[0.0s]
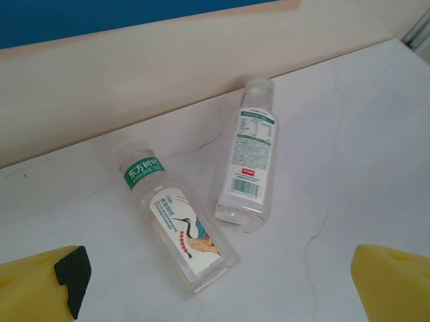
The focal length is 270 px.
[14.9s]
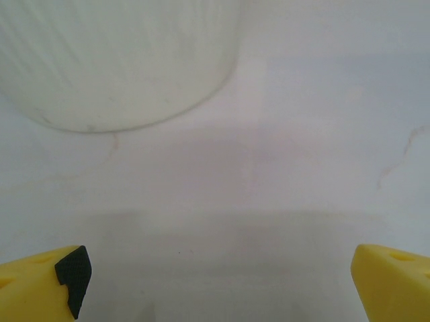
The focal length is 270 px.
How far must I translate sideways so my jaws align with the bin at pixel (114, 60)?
left: 6.2 centimetres
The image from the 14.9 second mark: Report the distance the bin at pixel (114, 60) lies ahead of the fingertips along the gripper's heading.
9.7 centimetres
